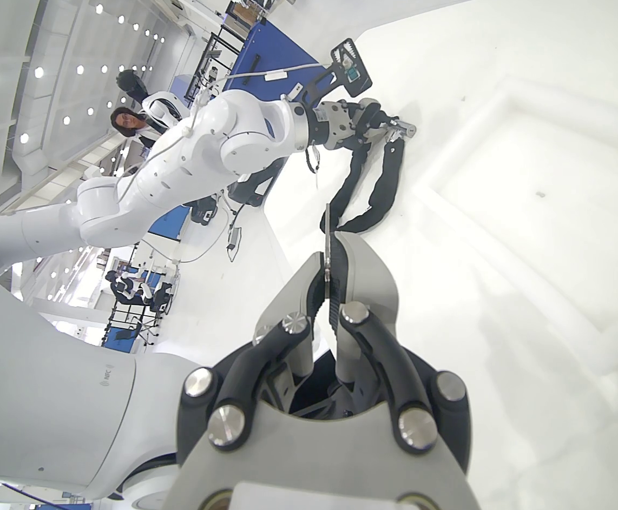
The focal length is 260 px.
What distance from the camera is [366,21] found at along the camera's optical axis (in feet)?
7.193

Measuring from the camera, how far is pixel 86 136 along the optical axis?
5.018 metres

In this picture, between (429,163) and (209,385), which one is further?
(429,163)

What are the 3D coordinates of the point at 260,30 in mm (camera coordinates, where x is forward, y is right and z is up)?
(1040, -201, 950)

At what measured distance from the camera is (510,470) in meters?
0.192

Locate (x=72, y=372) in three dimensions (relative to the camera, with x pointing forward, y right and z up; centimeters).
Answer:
(37.8, -36.0, -17.9)

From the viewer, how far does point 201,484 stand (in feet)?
0.161

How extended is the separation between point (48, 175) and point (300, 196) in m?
6.083

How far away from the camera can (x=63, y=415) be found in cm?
33.4

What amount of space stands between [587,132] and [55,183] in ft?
21.270

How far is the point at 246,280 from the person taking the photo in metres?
2.618

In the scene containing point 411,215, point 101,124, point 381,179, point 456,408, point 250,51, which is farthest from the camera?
point 101,124

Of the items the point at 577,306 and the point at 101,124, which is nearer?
the point at 577,306

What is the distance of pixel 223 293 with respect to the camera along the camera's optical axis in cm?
293.5

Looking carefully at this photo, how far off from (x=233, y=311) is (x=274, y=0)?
19.238 feet

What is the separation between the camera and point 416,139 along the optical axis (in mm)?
401

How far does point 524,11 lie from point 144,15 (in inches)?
296.58

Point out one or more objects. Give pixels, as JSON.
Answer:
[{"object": "key", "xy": [329, 232]}]
